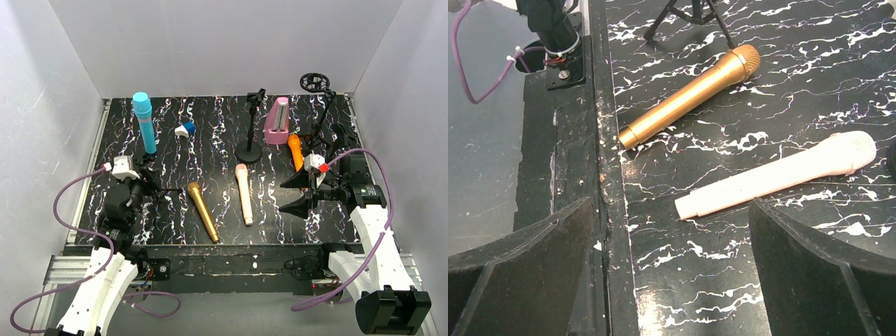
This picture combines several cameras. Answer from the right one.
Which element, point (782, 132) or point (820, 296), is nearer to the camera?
point (820, 296)

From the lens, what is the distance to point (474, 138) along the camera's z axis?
485 millimetres

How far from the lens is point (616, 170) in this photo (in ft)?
1.369

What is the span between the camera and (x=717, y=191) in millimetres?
344

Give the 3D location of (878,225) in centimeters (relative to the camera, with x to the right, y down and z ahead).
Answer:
(22.7, 6.3, 32.5)

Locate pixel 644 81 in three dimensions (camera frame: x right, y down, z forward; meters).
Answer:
(-0.045, -0.139, 0.483)

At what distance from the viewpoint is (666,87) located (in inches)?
18.52

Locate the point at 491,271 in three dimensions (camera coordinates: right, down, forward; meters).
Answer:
(-0.040, 0.023, 0.066)

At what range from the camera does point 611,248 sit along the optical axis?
14.44 inches

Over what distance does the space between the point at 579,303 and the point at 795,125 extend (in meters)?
0.350

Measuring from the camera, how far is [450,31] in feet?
2.142

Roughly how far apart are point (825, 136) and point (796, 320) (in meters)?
0.347

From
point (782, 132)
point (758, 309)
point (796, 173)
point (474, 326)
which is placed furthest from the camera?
point (782, 132)

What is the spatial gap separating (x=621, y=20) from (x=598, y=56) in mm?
97

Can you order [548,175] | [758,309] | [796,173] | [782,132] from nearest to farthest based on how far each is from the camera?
[758,309], [796,173], [782,132], [548,175]

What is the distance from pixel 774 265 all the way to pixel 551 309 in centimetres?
8.0

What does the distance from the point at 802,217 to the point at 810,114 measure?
0.149 m

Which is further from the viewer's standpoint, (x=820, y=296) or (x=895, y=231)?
(x=895, y=231)

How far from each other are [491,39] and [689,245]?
23.47 inches

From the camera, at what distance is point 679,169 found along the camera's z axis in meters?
0.397

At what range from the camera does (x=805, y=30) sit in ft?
1.580

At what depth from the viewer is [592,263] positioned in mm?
358
